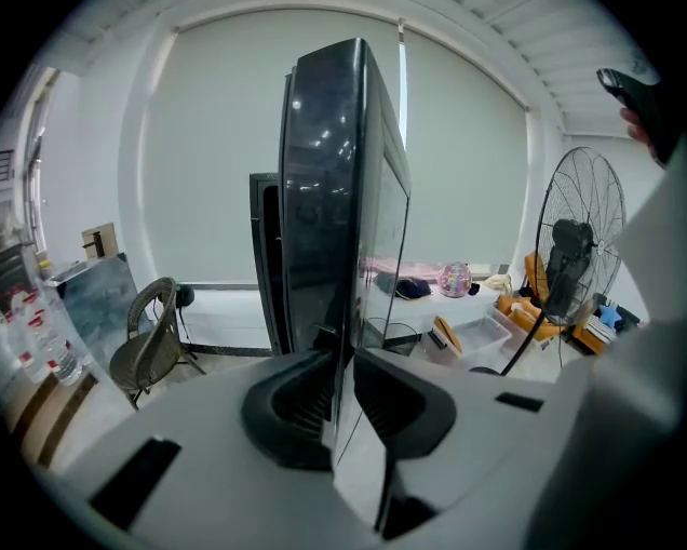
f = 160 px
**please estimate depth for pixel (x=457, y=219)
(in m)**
1.060

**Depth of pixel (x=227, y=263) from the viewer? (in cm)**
91.1

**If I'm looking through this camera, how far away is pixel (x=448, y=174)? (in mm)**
908

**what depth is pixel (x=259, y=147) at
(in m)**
0.676

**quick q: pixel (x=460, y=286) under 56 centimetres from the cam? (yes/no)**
no

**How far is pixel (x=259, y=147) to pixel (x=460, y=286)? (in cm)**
158.9

